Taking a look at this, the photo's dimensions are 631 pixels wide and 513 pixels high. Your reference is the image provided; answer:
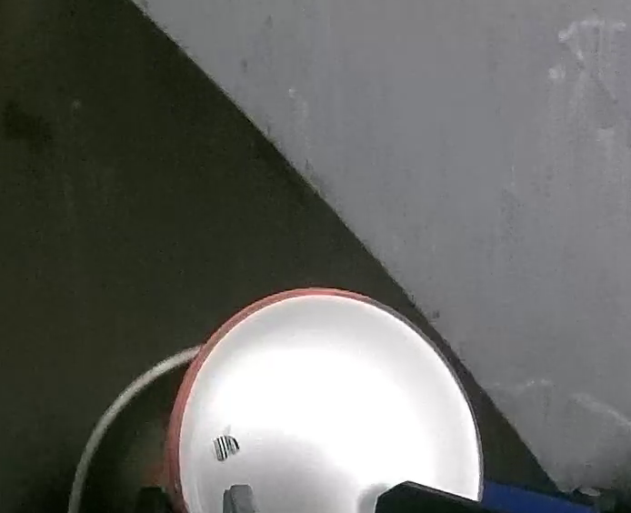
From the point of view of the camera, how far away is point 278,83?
0.342 meters

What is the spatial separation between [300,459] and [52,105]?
21.0cm

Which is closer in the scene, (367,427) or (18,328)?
(367,427)

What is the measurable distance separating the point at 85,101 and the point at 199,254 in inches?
3.86

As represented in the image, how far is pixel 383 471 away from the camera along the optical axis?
186 mm

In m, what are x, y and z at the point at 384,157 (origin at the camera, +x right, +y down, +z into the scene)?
(0.034, -0.047, 0.323)

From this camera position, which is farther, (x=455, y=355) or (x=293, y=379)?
(x=455, y=355)

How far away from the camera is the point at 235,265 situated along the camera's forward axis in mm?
294

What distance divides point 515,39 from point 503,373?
160 millimetres

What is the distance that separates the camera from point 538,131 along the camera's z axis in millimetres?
270

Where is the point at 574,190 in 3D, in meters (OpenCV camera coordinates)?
(0.109, -0.029, 0.269)

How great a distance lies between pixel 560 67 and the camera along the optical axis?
0.829 feet

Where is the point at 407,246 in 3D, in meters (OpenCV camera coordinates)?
(0.046, -0.005, 0.334)

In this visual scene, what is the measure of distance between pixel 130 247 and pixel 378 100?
13.2cm

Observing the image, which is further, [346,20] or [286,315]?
[346,20]

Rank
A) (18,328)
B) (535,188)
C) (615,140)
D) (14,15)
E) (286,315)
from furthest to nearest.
(14,15) > (535,188) > (615,140) > (18,328) > (286,315)

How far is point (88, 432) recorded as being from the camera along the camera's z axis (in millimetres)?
218

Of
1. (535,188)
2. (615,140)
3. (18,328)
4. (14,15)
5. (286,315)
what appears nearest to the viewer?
(286,315)

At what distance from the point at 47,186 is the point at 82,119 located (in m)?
0.047

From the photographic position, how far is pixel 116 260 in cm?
26.5

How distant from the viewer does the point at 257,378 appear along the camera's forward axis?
0.590 feet

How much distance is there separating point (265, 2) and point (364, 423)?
0.739 feet

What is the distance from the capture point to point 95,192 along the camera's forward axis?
279 millimetres
